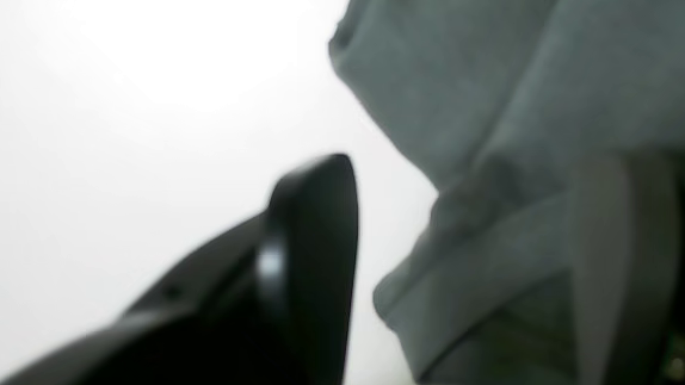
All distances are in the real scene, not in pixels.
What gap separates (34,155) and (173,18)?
5.7cm

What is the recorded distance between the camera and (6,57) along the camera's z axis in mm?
199

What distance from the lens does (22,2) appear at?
195 millimetres

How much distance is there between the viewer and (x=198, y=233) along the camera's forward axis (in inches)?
8.07

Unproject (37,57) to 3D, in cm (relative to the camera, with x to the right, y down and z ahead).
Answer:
(-7.9, -3.6, 19.8)

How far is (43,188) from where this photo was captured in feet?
0.68

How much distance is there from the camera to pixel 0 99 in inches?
7.97

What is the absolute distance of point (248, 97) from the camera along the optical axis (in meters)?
0.19

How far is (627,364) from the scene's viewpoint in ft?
0.26

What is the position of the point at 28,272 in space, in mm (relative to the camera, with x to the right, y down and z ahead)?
(-91, 24, 215)

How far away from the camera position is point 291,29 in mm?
186

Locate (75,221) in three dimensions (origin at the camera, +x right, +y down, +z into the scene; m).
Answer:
(-0.075, 0.009, 0.209)

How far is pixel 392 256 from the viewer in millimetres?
199

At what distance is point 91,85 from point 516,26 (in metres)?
0.12
